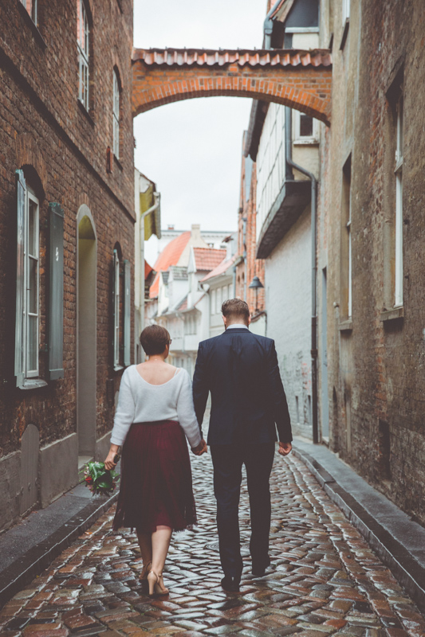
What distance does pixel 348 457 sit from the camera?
10086 mm

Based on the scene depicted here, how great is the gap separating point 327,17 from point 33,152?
8.45 metres

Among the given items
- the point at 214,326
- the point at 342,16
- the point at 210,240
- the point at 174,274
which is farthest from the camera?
the point at 210,240

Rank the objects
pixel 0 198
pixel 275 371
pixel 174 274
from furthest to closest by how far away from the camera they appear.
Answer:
1. pixel 174 274
2. pixel 0 198
3. pixel 275 371

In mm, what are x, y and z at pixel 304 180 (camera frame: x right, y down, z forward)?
(1824, -2728, 14773)

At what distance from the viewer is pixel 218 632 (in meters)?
3.70

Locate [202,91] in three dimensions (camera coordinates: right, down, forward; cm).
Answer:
(-18, -402, 1323)

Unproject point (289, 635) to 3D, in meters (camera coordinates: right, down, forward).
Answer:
(0.37, 1.55, 3.67)

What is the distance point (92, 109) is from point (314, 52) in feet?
16.4

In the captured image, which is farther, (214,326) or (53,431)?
(214,326)

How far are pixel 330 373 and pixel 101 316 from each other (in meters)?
3.87

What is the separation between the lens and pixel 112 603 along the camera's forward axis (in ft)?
13.8

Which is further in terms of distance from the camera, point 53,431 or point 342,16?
point 342,16

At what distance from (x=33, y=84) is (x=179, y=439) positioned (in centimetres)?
377

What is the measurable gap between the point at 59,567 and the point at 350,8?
8.20 meters

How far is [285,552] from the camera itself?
17.9 ft

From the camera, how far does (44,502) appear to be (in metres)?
6.87

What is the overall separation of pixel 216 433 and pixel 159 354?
602 mm

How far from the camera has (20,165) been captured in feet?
20.5

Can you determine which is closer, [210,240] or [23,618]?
[23,618]

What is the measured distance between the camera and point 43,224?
7.27 m

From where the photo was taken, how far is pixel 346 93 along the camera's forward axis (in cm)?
1076

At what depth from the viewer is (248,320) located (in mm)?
5051
